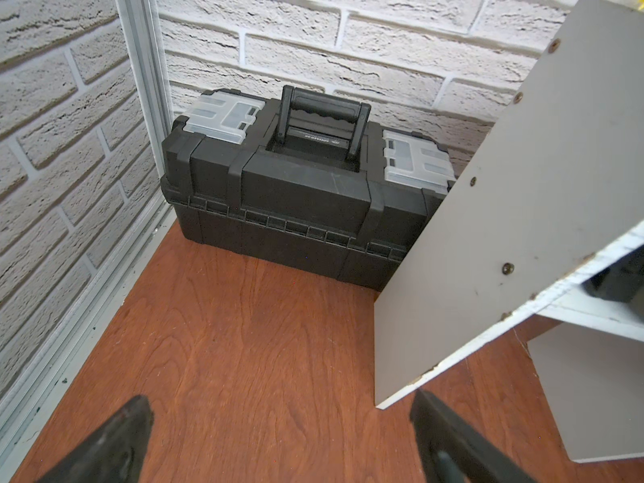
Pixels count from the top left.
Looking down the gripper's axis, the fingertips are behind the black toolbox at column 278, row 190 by 27.4 centimeters.
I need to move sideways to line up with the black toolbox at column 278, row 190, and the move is 0.9 centimeters left.
